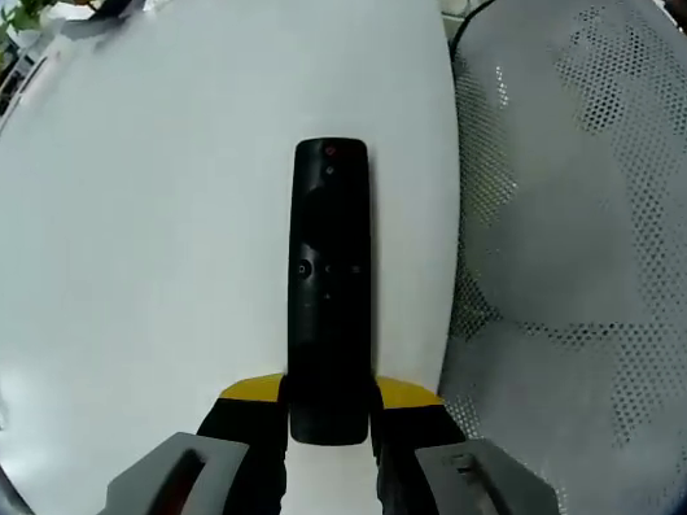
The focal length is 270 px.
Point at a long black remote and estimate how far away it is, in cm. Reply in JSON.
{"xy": [329, 244], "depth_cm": 11.1}
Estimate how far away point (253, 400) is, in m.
0.084
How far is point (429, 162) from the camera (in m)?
0.147
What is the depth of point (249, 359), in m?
0.130
